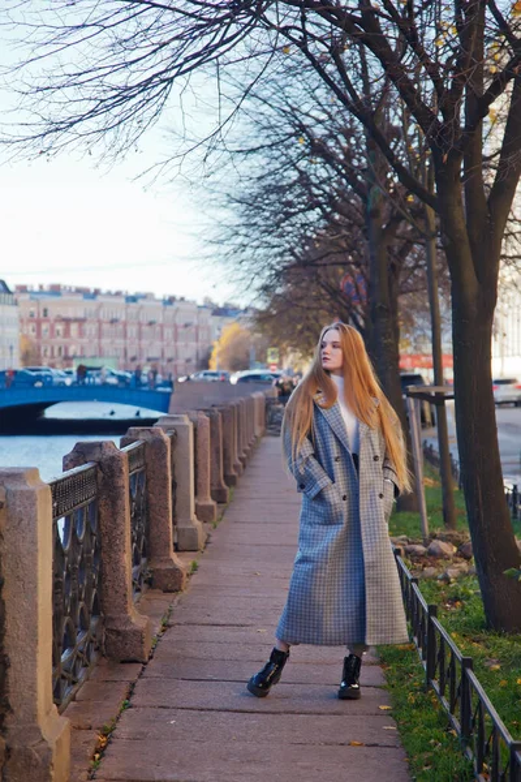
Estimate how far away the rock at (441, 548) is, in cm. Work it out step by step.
Opposite edges: (428, 546), (455, 553)
True span ~ 25.8 cm
Apparent span = sqrt((455 - 428)**2 + (553 - 546)**2) = 28 px
Focal length ~ 1250 px
Distance = focal length * true span / apparent span = 1250 * 25.8 / 28 = 1151.8 cm
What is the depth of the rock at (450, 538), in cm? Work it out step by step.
Opposite edges: (430, 535), (469, 540)
True span ~ 39.7 cm
Apparent span = sqrt((469 - 430)**2 + (540 - 535)**2) = 39 px
Distance = focal length * true span / apparent span = 1250 * 39.7 / 39 = 1272.4 cm
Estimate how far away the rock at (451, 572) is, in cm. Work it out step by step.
Opposite edges: (438, 581), (467, 563)
True span ~ 27.0 cm
Apparent span = sqrt((467 - 438)**2 + (581 - 563)**2) = 34 px
Distance = focal length * true span / apparent span = 1250 * 27.0 / 34 = 992.6 cm
